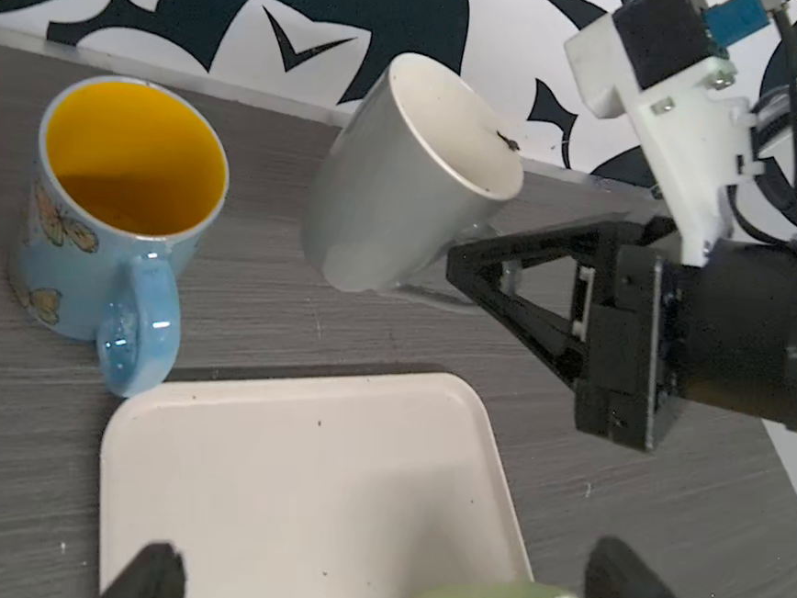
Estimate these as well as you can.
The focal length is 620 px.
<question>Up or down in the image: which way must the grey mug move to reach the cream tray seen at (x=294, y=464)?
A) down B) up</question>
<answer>A</answer>
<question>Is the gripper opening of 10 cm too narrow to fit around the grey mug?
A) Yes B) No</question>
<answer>B</answer>
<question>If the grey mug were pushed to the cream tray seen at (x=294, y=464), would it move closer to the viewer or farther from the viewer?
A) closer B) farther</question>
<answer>B</answer>
